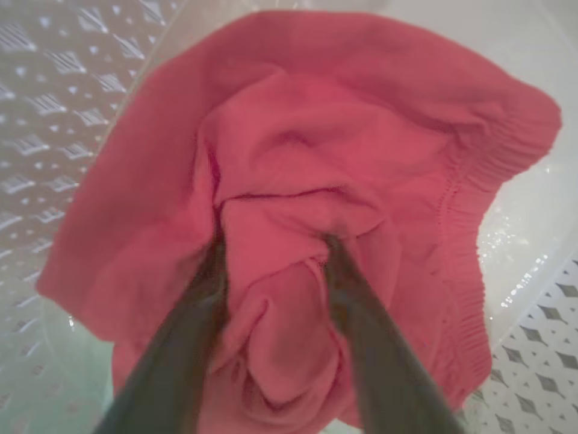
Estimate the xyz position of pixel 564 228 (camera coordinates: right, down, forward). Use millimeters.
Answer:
(122, 5, 128)

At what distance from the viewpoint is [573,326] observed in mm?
123

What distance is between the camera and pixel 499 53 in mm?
104

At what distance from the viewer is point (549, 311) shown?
0.432 feet

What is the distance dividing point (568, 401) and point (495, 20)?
0.490 ft

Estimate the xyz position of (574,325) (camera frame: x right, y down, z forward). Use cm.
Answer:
(12.2, 4.7, 12.3)

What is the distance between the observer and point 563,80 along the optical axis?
0.101 m

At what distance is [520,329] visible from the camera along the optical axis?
13.8 centimetres

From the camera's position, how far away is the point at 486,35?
0.101 metres

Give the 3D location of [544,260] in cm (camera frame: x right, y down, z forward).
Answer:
(11.6, 2.0, 13.2)

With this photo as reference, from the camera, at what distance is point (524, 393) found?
0.128m

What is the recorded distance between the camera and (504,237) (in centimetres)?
12.8

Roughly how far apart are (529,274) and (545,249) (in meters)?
0.013

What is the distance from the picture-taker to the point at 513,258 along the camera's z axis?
0.131 m
